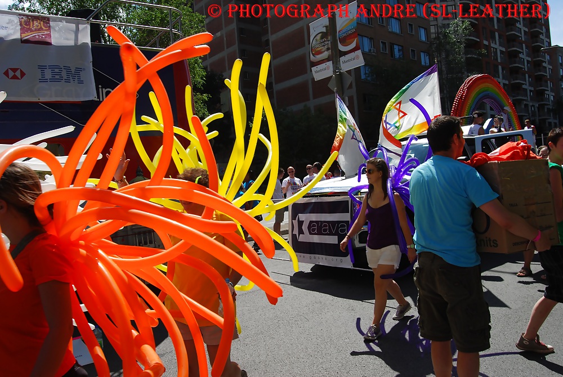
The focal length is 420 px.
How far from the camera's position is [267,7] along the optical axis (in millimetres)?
39688

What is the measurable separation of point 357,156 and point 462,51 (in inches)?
1370

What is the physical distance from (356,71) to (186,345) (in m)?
34.3

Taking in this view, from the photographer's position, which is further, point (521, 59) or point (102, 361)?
point (521, 59)

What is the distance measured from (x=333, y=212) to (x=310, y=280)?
1172 mm

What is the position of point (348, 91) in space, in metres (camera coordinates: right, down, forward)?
(5.63, -8.13, 34.91)

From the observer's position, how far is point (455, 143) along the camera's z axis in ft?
8.90

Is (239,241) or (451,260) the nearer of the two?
(239,241)

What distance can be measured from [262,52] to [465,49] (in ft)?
72.5

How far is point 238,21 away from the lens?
4428 centimetres

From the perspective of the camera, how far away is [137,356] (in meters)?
1.41

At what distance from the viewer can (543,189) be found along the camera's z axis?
261 cm

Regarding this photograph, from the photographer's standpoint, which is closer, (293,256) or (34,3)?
(293,256)

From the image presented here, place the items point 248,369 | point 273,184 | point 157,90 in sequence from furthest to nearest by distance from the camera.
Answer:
point 248,369, point 273,184, point 157,90

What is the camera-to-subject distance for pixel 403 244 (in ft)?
14.1

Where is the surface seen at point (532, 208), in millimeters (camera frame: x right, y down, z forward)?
(1533, 122, 2551)

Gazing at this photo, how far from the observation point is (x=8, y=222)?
1.44m

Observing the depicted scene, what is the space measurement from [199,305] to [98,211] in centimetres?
59

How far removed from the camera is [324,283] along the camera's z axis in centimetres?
630

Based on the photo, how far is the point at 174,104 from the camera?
6.05 metres

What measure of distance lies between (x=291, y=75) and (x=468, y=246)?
3878 cm

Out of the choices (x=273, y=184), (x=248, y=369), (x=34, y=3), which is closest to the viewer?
(x=273, y=184)

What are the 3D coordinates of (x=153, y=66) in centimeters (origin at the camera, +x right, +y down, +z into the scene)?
(-38, -36, 122)
